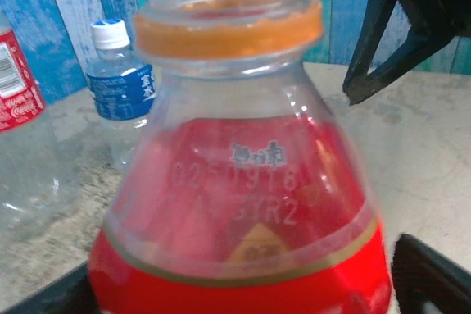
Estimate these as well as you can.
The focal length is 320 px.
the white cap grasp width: 3.0 centimetres.
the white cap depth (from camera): 28.8 centimetres.
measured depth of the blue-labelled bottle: 29.9 centimetres.
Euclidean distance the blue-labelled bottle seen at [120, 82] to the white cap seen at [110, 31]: 4.6 centimetres.
